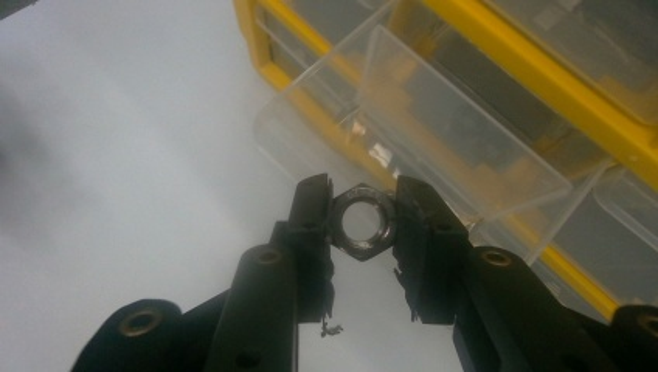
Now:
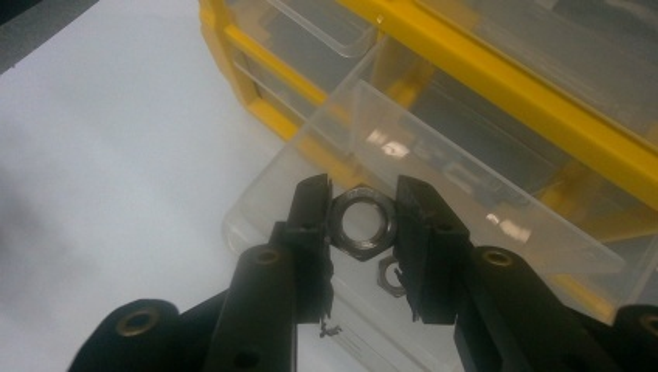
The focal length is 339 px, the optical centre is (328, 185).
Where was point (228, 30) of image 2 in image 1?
out of view
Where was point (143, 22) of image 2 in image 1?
out of view
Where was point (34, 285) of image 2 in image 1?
[37, 210]
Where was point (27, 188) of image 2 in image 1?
[36, 118]
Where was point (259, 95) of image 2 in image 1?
[272, 58]
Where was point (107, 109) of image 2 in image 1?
[122, 54]
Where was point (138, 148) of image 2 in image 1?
[150, 94]
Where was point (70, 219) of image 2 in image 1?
[77, 152]
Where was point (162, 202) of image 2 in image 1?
[168, 146]
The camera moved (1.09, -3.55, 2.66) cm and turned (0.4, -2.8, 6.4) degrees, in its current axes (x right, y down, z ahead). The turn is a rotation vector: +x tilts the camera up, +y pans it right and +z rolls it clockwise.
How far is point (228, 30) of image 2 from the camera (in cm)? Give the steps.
Match in image 1: out of view, so can't triangulate
Estimated depth ≈ 23.3 cm
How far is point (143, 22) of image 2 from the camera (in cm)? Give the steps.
Match in image 1: out of view, so can't triangulate
Estimated depth ≈ 38.4 cm
